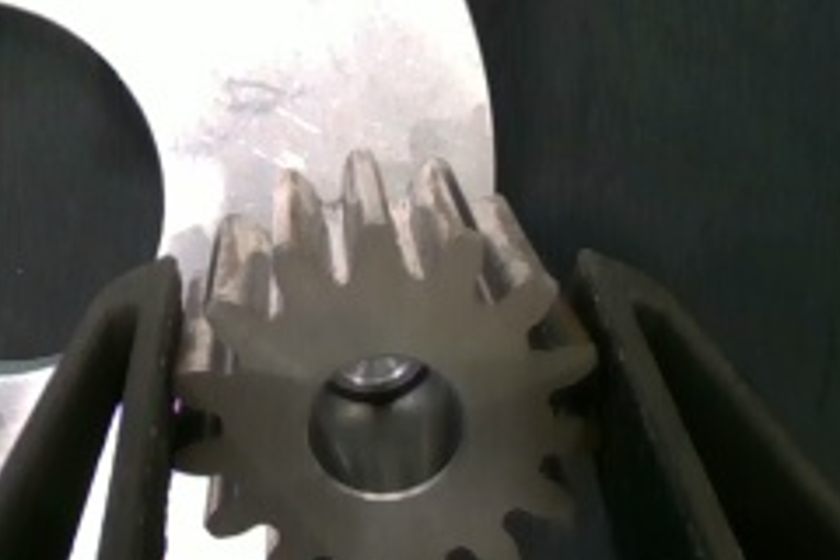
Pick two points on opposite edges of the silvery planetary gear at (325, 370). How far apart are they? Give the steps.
True size ~ 3.6 cm
Edge pixels: (187, 347), (553, 408)
Size in pixels = sqrt((553 - 187)**2 + (408 - 347)**2) = 371 px
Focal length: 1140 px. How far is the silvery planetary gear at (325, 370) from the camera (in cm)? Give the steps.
Depth = focal length * true size / size in pixels = 1140 * 3.6 / 371 = 11.1 cm
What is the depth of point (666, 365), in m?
0.104
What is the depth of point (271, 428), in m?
0.110
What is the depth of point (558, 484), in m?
0.112
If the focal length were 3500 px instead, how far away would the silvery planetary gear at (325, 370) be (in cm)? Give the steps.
Depth = focal length * true size / size in pixels = 3500 * 3.6 / 371 = 34.0 cm
